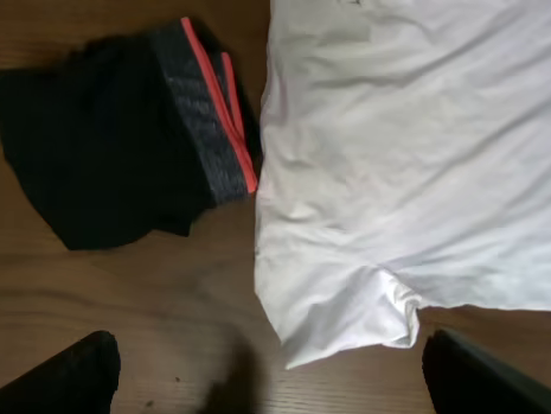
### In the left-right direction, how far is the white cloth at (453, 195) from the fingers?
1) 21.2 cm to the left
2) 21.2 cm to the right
2)

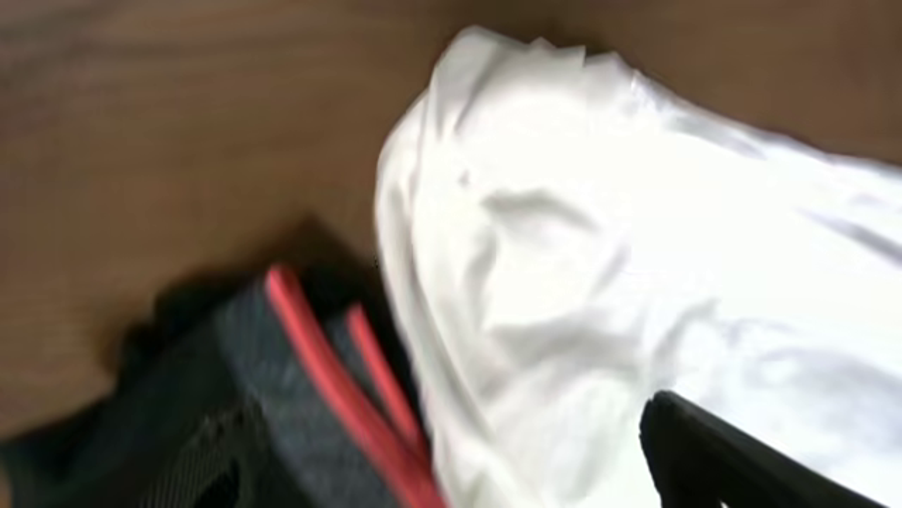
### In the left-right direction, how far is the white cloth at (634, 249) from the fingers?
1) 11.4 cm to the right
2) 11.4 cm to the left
1)

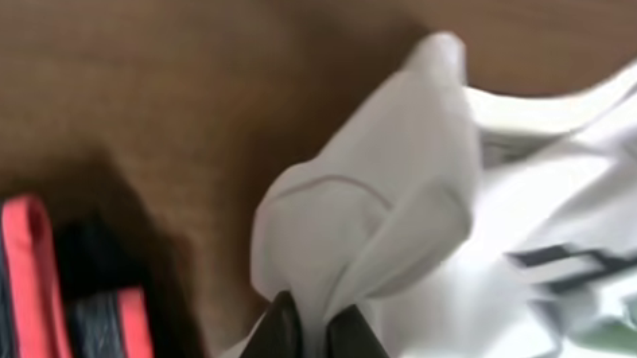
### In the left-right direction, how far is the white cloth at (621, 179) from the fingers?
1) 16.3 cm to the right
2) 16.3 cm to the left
1)

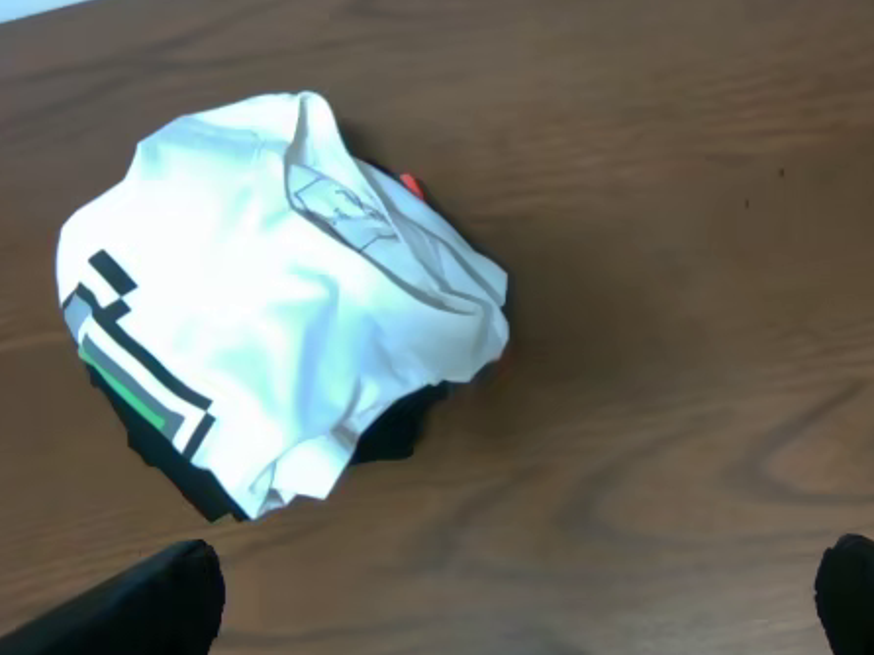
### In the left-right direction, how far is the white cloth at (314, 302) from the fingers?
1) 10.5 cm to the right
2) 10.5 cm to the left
2)

